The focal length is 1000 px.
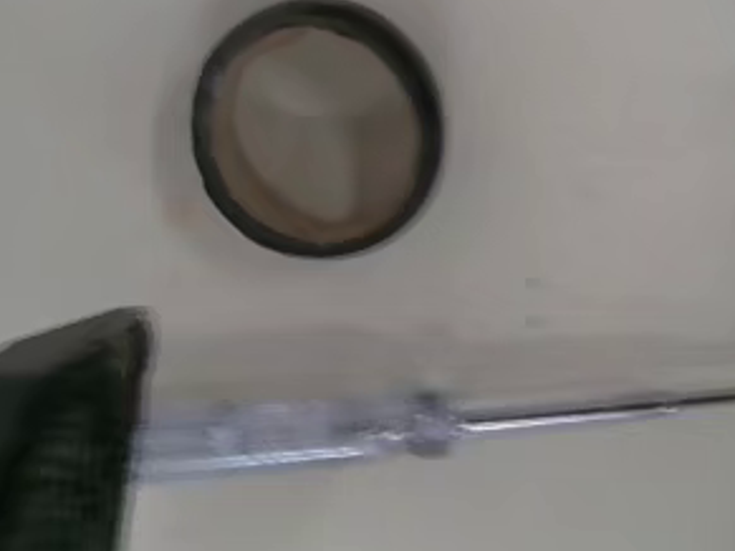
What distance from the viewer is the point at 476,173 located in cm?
15.5

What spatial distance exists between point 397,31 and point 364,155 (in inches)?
0.78

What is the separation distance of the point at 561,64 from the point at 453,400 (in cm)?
5.8

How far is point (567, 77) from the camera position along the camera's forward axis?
147 millimetres

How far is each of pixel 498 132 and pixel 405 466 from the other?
60mm

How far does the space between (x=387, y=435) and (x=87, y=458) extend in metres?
0.094

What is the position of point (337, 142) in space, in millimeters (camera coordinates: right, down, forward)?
(-4, -21, 154)

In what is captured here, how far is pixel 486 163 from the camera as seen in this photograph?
0.154 metres

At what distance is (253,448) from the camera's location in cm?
17.3

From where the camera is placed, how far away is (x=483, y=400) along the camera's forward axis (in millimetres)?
167

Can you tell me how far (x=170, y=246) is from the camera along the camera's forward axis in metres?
0.166

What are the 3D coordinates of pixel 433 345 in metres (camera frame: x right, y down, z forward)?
(0.011, 0.011, 0.166)

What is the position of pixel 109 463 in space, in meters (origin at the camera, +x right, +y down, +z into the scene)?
(-0.023, 0.017, 0.089)

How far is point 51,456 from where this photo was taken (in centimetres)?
7.3

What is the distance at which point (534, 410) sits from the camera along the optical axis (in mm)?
165

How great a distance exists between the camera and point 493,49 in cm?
14.7
